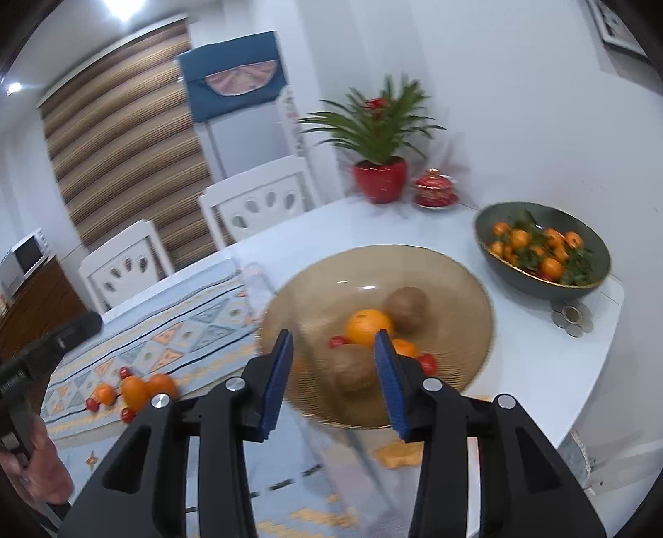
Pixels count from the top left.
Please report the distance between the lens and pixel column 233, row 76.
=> 83.8 centimeters
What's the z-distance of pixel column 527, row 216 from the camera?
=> 31.0 centimeters
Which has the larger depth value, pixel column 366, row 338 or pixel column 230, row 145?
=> pixel column 230, row 145
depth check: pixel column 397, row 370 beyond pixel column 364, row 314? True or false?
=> false
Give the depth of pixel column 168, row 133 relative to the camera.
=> 132.6 centimeters
